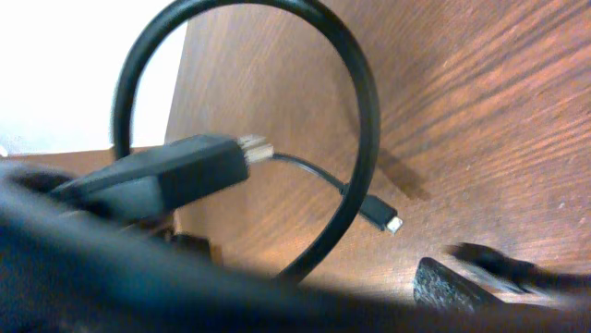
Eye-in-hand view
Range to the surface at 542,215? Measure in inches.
~5.1in
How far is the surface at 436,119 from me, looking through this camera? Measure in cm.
~16.5cm
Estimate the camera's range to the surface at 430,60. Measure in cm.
~16.4cm
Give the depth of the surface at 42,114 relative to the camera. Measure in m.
~0.641m
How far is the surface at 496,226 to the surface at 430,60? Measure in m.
~0.092m
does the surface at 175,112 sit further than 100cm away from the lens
no
